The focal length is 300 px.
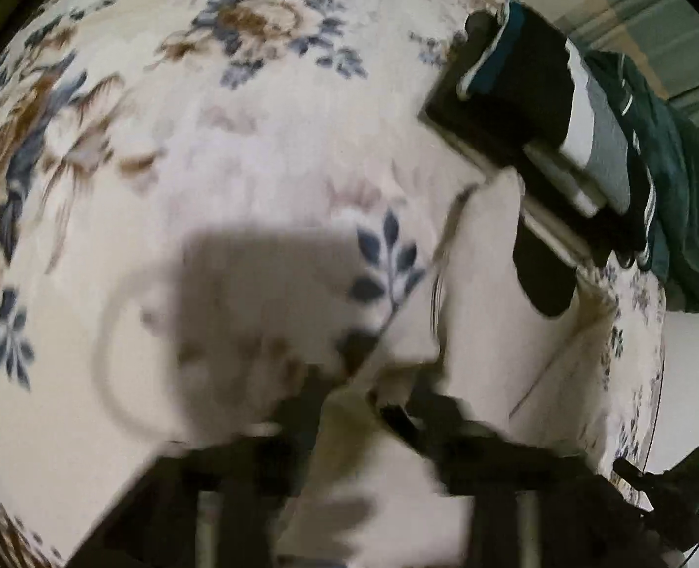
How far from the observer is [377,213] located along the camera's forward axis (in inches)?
8.89

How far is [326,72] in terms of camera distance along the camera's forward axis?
9.17 inches

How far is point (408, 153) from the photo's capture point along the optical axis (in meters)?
0.25

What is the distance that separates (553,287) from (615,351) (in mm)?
265

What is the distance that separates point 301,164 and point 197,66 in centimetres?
14.4

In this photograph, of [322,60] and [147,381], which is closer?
[147,381]

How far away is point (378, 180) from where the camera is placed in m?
0.23

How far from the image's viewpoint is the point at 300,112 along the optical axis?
21.4 cm

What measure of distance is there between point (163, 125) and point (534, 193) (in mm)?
362

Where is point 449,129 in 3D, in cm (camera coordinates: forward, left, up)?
(26.1, -9.8, 15.5)

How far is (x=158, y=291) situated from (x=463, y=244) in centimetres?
22.3

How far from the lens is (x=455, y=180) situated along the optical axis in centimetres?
26.8

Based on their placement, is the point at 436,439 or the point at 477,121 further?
the point at 477,121

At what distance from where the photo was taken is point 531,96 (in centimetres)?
18.6

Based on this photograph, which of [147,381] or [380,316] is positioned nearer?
[147,381]

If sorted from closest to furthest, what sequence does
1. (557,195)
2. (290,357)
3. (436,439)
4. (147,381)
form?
(436,439)
(147,381)
(290,357)
(557,195)

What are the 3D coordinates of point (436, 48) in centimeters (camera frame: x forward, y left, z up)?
(31.2, -11.5, 33.0)

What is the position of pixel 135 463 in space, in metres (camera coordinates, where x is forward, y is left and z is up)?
(0.121, 0.130, -0.104)

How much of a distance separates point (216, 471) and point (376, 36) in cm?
41.1

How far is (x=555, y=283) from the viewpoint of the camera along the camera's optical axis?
277 millimetres

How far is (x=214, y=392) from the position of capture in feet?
0.52

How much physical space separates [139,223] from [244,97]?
12.8 cm

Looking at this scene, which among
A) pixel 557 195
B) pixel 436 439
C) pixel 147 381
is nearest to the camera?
pixel 436 439
